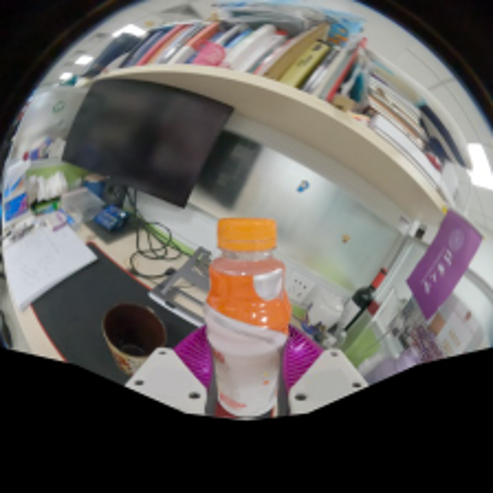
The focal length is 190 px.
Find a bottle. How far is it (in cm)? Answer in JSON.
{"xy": [247, 309], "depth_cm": 9.4}
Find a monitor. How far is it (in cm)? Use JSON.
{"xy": [155, 139], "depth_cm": 42.3}
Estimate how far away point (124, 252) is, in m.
0.455
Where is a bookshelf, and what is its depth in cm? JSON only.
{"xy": [293, 113], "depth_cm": 30.7}
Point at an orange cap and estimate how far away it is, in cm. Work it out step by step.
Position in the image: (238, 234)
Opposite edges: (247, 218), (247, 249)
Size in the image = 249 - 218 = 31 px
True size ≈ 1.5 cm
Distance from the camera = focal length · true size / size in the image = 190 · 1.5 / 31 = 9.2 cm
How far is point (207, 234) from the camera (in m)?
0.573
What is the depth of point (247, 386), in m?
0.105
